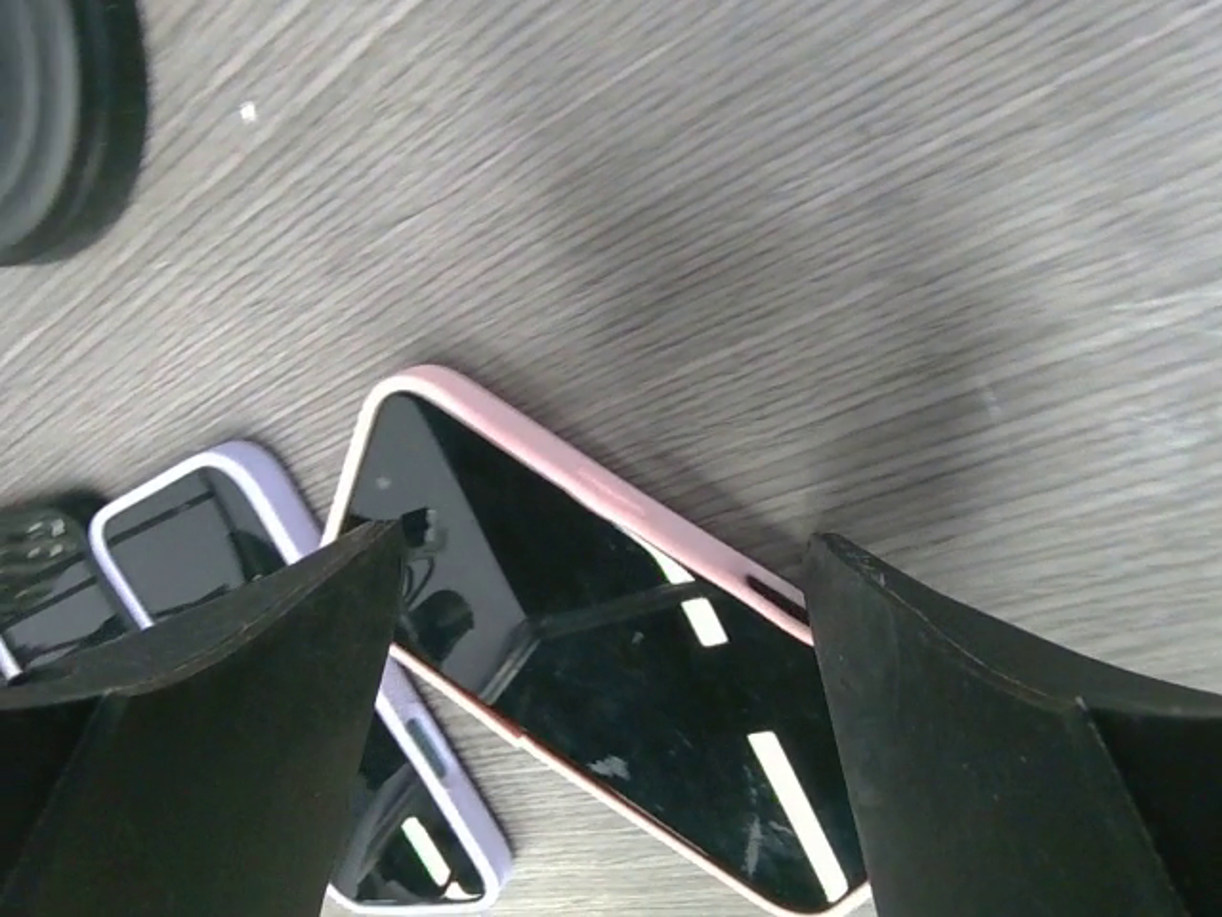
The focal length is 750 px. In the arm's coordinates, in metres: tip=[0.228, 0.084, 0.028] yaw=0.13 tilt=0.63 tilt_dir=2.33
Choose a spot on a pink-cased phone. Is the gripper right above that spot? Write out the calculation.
Pink-cased phone: pixel (472, 405)
Where the gripper would land: (606, 540)
Offset right in the image ≈ -0.030 m
Offset up in the image ≈ 0.024 m
Image right, in the arm's axes = (cos(yaw), sin(yaw)) = (cos(0.13), sin(0.13)) = (0.992, 0.130)
Image up, in the arm's axes = (-sin(yaw), cos(yaw)) = (-0.130, 0.992)
Move = offset right × image right + offset up × image up = -0.030 × (0.992, 0.130) + 0.024 × (-0.130, 0.992) = (-0.033, 0.020) m
Goal = tip + move = (0.228, 0.084) + (-0.033, 0.020) = (0.195, 0.104) m
Distance to move = √((-0.033)² + 0.020²) = 0.039 m
Lined up (within 0.02 m)? 0.039 ≥ 0.02, so no
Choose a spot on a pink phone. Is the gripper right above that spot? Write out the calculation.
Pink phone: pixel (621, 644)
Where the gripper would land: (606, 540)
Offset right in the image ≈ 0.003 m
Offset up in the image ≈ -0.026 m
Image right, in the arm's axes = (cos(yaw), sin(yaw)) = (cos(0.13), sin(0.13)) = (0.992, 0.130)
Image up, in the arm's axes = (-sin(yaw), cos(yaw)) = (-0.130, 0.992)
Move = offset right × image right + offset up × image up = 0.003 × (0.992, 0.130) + (-0.026) × (-0.130, 0.992) = (0.006, -0.025) m
Goal = tip + move = (0.228, 0.084) + (0.006, -0.025) = (0.234, 0.059) m
Distance to move = √(0.006² + (-0.025)²) = 0.026 m
Lined up (within 0.02 m)? 0.026 ≥ 0.02, so no
